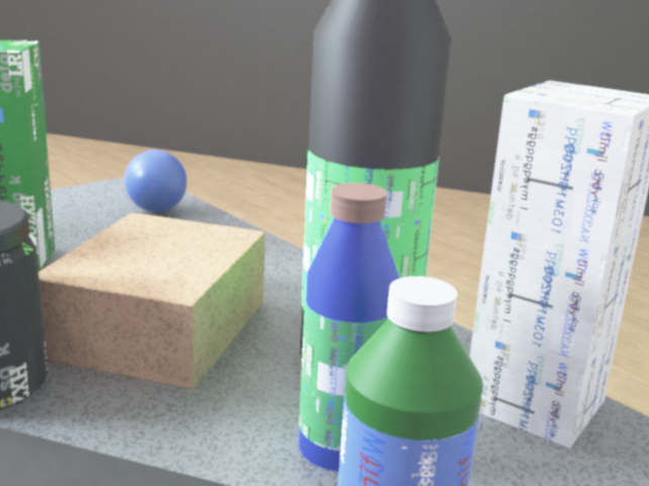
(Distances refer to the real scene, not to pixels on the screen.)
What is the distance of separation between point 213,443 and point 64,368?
5.51 inches

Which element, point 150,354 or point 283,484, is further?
point 150,354

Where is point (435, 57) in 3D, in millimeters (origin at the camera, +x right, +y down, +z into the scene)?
(68, -113, 489)

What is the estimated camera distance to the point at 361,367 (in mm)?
366

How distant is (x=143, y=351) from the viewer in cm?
53.8

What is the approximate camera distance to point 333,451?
0.461 metres

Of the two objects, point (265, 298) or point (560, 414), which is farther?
point (265, 298)

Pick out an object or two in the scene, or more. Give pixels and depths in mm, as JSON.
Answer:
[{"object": "box", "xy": [152, 298], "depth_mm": 522}, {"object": "ball", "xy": [155, 181], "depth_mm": 826}]

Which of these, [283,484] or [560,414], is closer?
[283,484]

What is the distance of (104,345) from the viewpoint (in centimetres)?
54.5

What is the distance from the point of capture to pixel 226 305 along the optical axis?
0.580 meters

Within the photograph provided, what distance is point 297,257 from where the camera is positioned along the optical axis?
766mm

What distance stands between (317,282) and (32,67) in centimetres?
37.6

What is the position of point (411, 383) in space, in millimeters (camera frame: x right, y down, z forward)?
(38, 61, 350)

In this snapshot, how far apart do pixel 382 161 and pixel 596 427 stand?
0.730 feet

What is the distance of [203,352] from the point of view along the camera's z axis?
1.795 ft

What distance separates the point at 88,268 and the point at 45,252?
0.177 m

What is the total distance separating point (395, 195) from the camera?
510 millimetres
